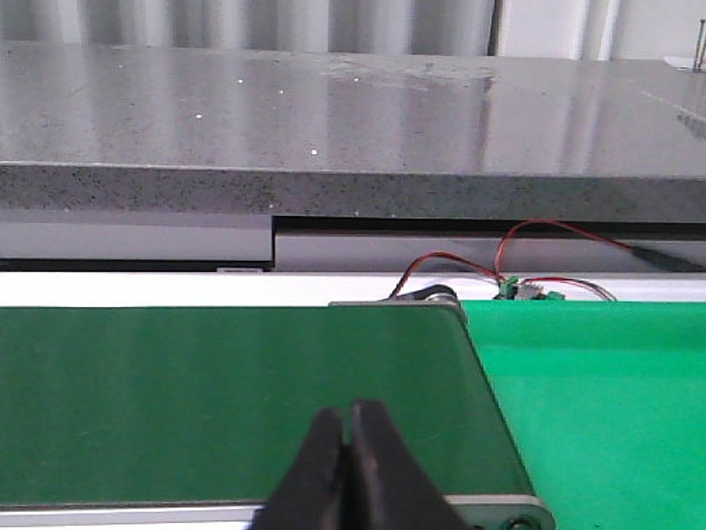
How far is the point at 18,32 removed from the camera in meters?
1.019

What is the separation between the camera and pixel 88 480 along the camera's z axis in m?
0.268

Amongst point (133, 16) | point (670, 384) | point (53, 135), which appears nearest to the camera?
point (670, 384)

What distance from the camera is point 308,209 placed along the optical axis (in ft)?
1.790

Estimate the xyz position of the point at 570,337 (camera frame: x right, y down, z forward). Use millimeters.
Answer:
(151, 50, 482)

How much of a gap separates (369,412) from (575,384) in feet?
1.229

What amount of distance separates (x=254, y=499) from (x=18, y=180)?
36.7 centimetres

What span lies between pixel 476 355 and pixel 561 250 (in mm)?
272

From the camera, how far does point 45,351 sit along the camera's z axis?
1.130 feet

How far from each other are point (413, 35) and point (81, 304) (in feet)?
2.284

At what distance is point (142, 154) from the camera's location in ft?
1.800

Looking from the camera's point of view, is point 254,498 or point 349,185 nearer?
point 254,498

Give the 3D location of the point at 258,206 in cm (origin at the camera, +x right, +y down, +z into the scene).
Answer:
(-7.4, -4.6, 54.2)

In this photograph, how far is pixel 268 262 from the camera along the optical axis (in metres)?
0.589

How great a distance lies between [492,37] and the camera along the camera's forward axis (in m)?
1.044

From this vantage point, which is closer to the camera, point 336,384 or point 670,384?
point 336,384

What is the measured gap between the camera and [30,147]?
0.550 m

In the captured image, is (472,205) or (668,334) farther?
(472,205)

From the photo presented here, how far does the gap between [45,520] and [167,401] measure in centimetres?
7.4

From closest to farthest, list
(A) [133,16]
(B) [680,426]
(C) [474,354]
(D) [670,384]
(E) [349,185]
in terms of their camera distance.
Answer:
(C) [474,354] < (B) [680,426] < (D) [670,384] < (E) [349,185] < (A) [133,16]

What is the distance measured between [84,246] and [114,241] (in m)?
0.024

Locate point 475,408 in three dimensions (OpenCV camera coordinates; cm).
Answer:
(5.6, 6.6, 31.7)

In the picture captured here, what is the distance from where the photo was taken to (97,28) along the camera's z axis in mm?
1020
